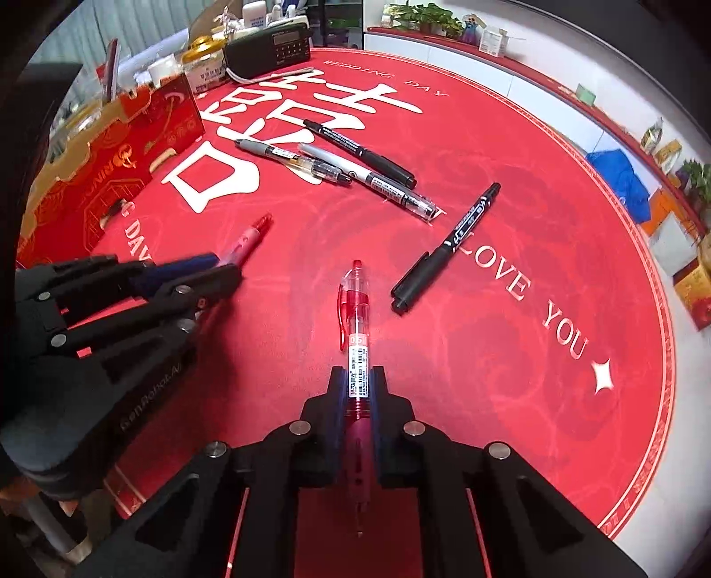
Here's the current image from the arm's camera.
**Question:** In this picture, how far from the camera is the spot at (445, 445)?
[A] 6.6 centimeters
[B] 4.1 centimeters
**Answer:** [A] 6.6 centimeters

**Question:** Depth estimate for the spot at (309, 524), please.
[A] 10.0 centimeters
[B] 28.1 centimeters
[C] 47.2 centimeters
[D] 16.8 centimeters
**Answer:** [A] 10.0 centimeters

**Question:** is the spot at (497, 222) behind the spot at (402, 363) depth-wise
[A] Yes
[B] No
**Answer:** [A] Yes

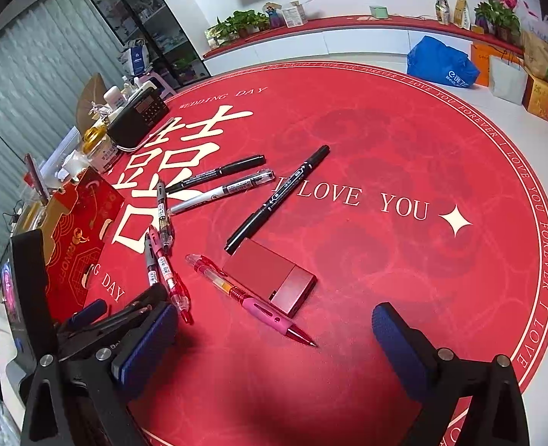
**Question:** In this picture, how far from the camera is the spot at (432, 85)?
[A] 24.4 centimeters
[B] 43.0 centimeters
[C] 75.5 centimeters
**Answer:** [A] 24.4 centimeters

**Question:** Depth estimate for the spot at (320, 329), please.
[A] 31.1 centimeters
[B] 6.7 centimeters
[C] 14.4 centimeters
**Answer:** [C] 14.4 centimeters

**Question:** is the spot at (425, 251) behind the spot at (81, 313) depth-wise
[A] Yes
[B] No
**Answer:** [B] No

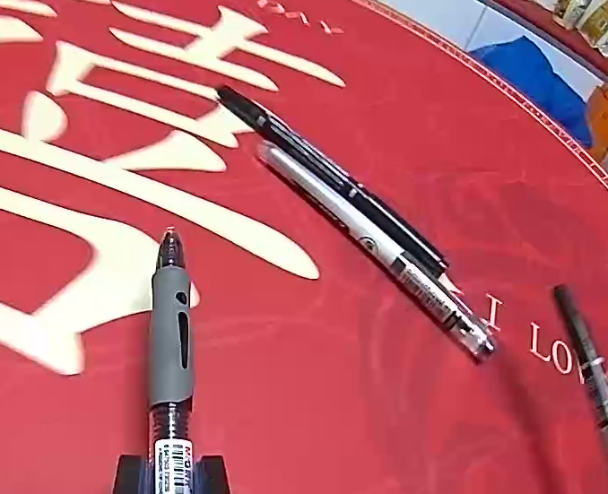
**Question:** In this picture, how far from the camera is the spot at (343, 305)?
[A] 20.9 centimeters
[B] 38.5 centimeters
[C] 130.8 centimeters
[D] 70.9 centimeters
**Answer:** [A] 20.9 centimeters

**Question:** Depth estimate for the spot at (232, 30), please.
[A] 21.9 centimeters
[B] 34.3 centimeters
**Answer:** [B] 34.3 centimeters

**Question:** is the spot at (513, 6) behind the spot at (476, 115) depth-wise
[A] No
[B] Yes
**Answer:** [B] Yes

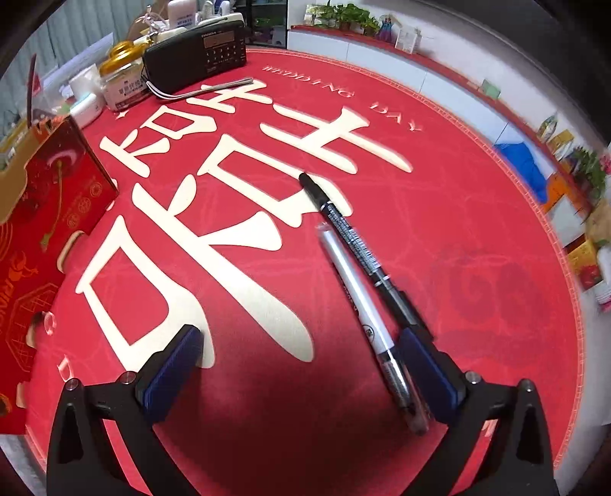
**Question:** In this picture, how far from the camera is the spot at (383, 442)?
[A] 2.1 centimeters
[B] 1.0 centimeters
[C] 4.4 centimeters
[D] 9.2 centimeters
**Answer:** [D] 9.2 centimeters

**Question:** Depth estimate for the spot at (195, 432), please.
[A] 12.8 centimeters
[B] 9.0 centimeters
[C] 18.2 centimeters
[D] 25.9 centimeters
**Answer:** [B] 9.0 centimeters

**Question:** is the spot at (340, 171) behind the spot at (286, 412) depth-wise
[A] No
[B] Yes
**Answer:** [B] Yes

